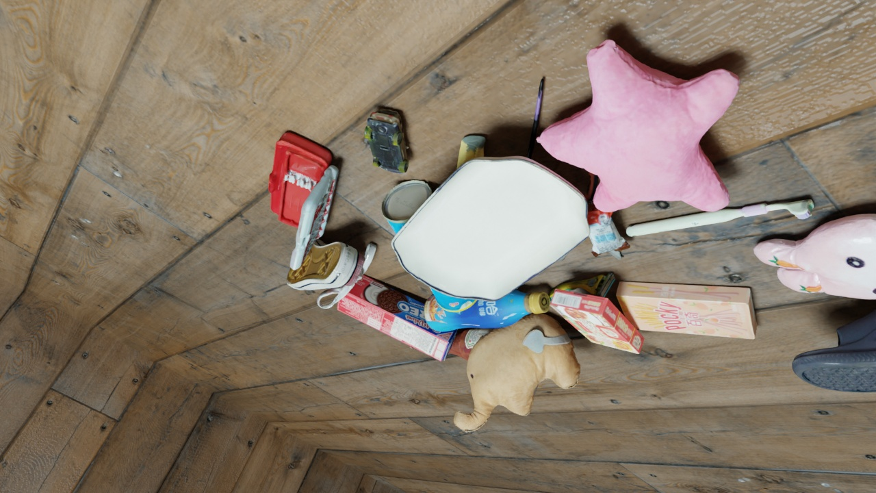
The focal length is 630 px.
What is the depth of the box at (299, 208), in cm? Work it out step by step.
Edges: (314, 141), (290, 267)
True span across the line of sight ≈ 17.8 cm
Span in pixels = √((314 - 290)² + (267 - 141)²) = 128 px
Distance from the camera = focal length · true span / span in pixels = 630 · 17.8 / 128 = 87.6 cm
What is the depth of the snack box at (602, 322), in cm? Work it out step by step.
Edges: (559, 290), (637, 354)
True span across the line of sight ≈ 13.5 cm
Span in pixels = √((637 - 559)² + (354 - 290)²) = 101 px
Distance from the camera = focal length · true span / span in pixels = 630 · 13.5 / 101 = 84.2 cm
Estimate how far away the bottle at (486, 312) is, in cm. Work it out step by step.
Edges: (423, 309), (548, 311)
True span across the line of sight ≈ 19.0 cm
Span in pixels = √((548 - 423)² + (311 - 309)²) = 125 px
Distance from the camera = focal length · true span / span in pixels = 630 · 19.0 / 125 = 95.8 cm
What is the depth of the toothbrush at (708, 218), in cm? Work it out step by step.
Edges: (628, 227), (813, 208)
True span across the line of sight ≈ 19.5 cm
Span in pixels = √((813 - 628)² + (227 - 208)²) = 186 px
Distance from the camera = focal length · true span / span in pixels = 630 · 19.5 / 186 = 66.0 cm
